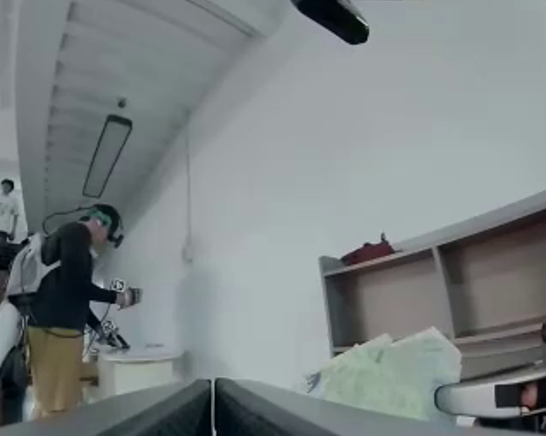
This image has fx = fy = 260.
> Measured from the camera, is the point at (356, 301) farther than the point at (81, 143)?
No
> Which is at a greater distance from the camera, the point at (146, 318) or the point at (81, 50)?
The point at (146, 318) is the more distant one.
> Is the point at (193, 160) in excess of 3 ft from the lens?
Yes
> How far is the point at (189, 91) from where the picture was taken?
The depth is 6.5 ft.
